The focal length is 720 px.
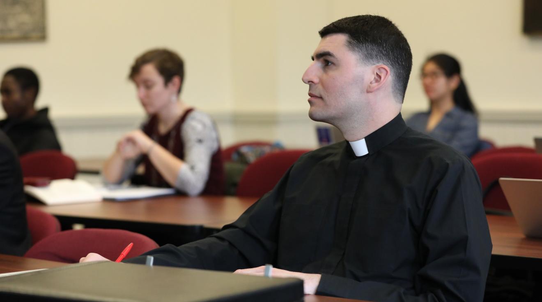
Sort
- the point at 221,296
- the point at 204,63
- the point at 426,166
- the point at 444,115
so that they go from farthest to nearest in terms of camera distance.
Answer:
the point at 204,63, the point at 444,115, the point at 426,166, the point at 221,296

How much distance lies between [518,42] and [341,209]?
3944 millimetres

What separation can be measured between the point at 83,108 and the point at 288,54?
1.74 meters

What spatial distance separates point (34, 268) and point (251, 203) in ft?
4.25

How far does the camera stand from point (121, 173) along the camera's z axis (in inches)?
141

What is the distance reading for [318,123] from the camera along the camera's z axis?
19.4 ft

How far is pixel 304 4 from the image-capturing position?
6.05 metres

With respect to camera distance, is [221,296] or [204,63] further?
[204,63]

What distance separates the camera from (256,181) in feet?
10.6

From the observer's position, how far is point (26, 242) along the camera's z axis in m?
2.42

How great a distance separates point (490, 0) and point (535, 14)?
1.23 feet

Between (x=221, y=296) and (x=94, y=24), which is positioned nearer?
(x=221, y=296)

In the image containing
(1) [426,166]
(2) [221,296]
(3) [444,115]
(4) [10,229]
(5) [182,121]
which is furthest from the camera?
(3) [444,115]

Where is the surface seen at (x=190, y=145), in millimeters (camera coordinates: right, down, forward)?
(-383, -24, 3408)

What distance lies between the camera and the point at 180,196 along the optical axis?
3.25 meters

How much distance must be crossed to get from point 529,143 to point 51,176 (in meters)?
3.32

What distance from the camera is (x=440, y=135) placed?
15.6 ft

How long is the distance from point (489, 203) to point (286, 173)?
115 centimetres

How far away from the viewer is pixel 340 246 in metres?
1.69

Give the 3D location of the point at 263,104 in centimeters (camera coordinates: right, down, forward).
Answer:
(-6, -40, 611)

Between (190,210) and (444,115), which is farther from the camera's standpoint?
(444,115)

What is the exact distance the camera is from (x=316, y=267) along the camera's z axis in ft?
5.55

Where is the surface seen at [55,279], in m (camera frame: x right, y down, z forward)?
(-0.33, 0.19, 1.09)
